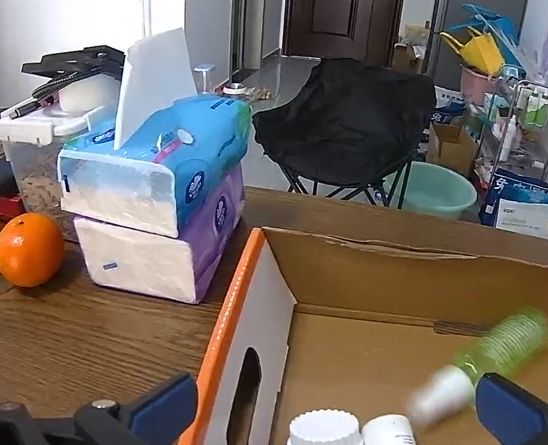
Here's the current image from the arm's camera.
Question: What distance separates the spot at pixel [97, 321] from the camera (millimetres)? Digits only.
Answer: 310

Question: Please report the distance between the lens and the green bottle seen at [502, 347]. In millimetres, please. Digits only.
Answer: 254

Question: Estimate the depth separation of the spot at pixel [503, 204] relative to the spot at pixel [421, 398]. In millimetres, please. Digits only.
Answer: 1173

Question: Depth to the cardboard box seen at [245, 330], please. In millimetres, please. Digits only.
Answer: 232

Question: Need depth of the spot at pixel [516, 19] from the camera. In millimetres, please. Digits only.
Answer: 2244

